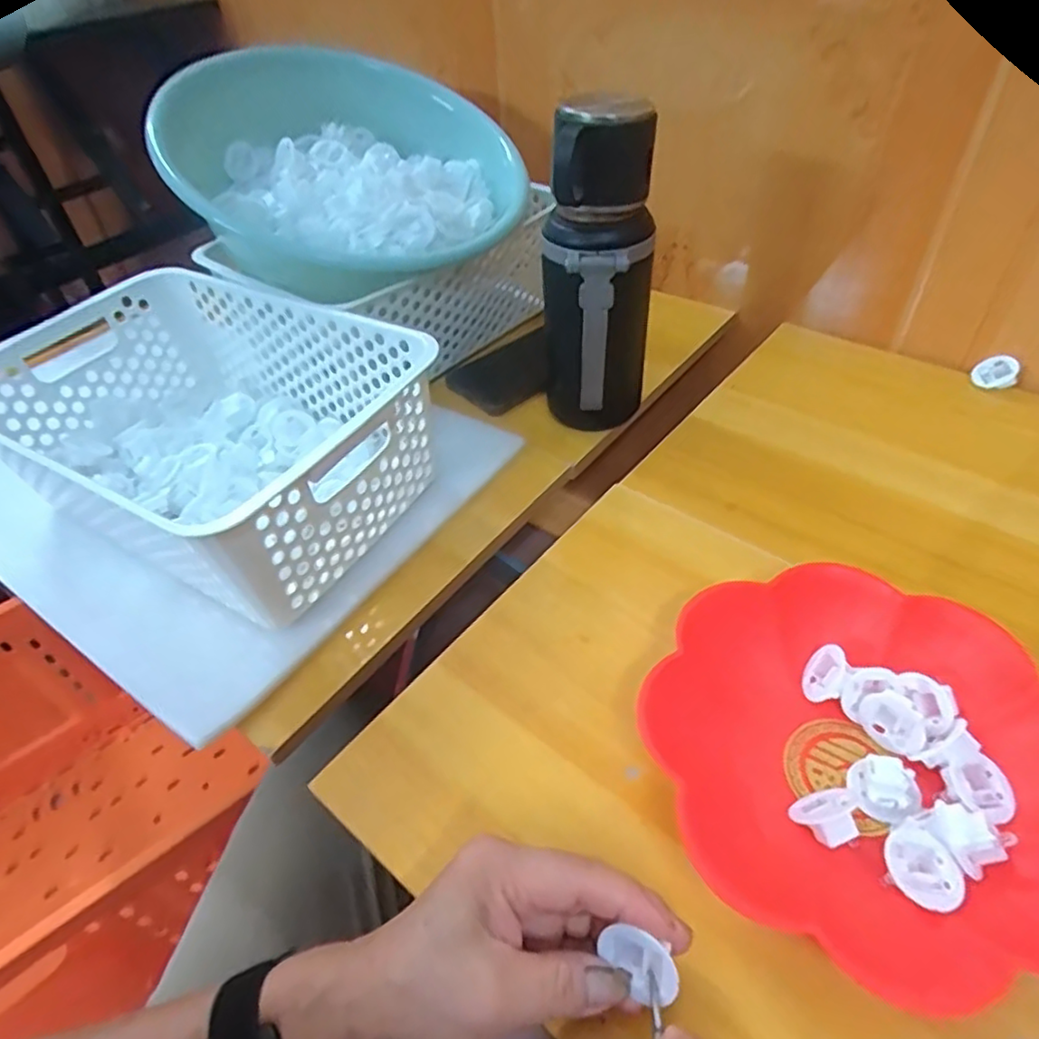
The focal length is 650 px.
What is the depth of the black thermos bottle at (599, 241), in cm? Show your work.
Edges: (599, 94), (599, 430)
Physical size: about 24.8 cm
Apparent size = 430 - 94 = 336 px
Depth = focal length * physical size / apparent size = 650 * 24.8 / 336 = 48.0 cm
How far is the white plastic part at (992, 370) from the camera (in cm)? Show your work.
Edges: (969, 372), (1020, 372)
Physical size: about 4.4 cm
Apparent size = 1020 - 969 = 51 px
Depth = focal length * physical size / apparent size = 650 * 4.4 / 51 = 56.1 cm
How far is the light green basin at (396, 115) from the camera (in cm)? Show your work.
Edges: (159, 174), (529, 176)
Physical size: about 34.8 cm
Apparent size = sqrt((529 - 159)^2 + (176 - 174)^2) = 370 px
Depth = focal length * physical size / apparent size = 650 * 34.8 / 370 = 61.1 cm
